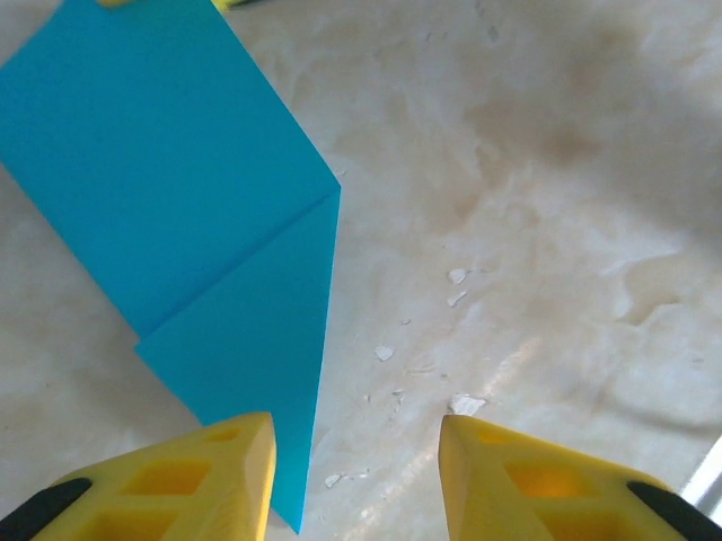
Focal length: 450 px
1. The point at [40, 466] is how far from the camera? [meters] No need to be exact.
0.16
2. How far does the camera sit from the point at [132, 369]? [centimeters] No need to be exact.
17
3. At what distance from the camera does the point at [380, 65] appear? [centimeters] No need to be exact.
20
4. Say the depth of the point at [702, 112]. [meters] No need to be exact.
0.23
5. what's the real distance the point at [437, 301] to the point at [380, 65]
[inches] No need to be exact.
4
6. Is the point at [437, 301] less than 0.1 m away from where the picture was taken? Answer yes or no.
No.
